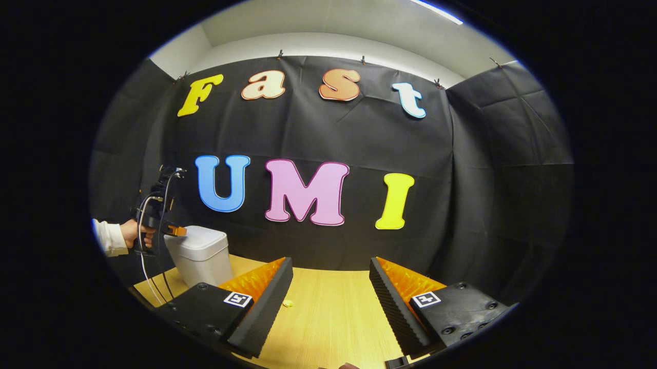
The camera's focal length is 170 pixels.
Query: Is the surface at (262, 234) nearer the camera than the surface at (339, 302), or is it the reverse?
Result: the surface at (339, 302)
Query: Let me know the depth of the surface at (404, 95).
Result: roughly 67.5 cm
Query: Determine whether the surface at (414, 211) is located at a distance greater than 30 cm from the camera. Return a boolean.
Result: true
Query: How far away from the viewer does the surface at (343, 92) sit?
Result: roughly 67.9 cm
Query: Determine the distance from the surface at (339, 302) to the surface at (262, 234).
Result: roughly 50.3 cm
Query: Find out if the surface at (354, 163) is farther than 40 cm from the camera
Return a boolean.
Result: true
Query: does the surface at (425, 94) exceed 32 cm in distance from the camera
Return a boolean.
Result: true
